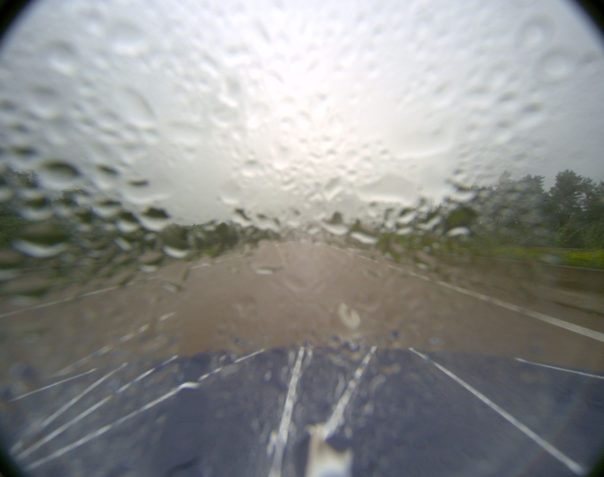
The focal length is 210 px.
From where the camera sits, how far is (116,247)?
4205cm

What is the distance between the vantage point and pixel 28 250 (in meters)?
29.8

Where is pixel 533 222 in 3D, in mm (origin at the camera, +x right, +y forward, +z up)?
(52466, 48218, 4242)

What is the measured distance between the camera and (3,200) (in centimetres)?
5232

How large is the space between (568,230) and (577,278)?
9.04 ft

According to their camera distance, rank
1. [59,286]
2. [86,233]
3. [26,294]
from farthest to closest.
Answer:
[86,233]
[59,286]
[26,294]

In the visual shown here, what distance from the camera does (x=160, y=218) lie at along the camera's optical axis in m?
50.2

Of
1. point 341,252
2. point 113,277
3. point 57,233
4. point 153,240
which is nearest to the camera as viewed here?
point 113,277

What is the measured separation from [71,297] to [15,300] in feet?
6.03

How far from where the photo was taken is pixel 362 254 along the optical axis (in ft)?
64.4

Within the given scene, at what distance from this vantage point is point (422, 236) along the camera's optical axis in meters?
12.3

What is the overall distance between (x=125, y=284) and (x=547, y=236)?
1514cm

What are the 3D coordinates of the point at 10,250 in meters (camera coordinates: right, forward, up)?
(-37.19, 26.92, -1.21)

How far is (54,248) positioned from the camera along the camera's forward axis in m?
30.6

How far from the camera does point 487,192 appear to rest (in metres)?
66.1

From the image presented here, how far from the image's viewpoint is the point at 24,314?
532 cm

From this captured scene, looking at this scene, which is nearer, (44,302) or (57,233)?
(44,302)

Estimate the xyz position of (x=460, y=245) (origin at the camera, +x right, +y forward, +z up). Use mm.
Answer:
(7328, 9868, -213)

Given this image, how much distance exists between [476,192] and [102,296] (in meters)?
93.2

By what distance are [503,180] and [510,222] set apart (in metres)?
20.8

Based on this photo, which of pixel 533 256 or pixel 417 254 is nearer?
pixel 533 256

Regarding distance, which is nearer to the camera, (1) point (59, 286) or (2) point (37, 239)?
(1) point (59, 286)

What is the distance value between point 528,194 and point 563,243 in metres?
70.6
